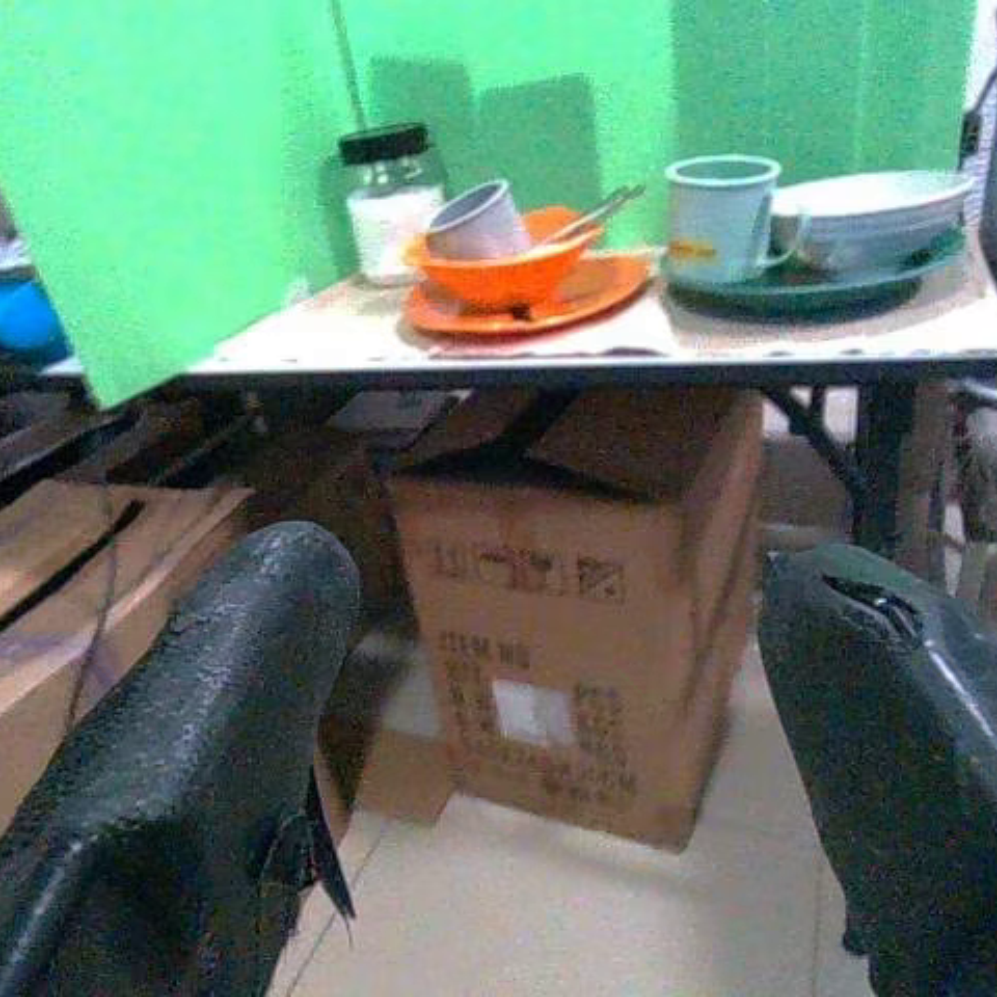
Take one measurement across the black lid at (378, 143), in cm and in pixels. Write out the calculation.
True size ≈ 8.5 cm
Opposite edges: (342, 150), (426, 136)
Apparent size = √((426 - 342)² + (150 - 136)²) = 85 px
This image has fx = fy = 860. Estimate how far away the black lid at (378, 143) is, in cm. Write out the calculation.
Distance from the camera = focal length · true size / apparent size = 860 · 8.5 / 85 = 86.0 cm
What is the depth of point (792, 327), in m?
0.615
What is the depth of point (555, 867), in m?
0.983
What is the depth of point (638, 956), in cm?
87.8
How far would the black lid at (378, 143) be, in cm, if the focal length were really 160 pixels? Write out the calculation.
Distance from the camera = focal length · true size / apparent size = 160 · 8.5 / 85 = 16.0 cm
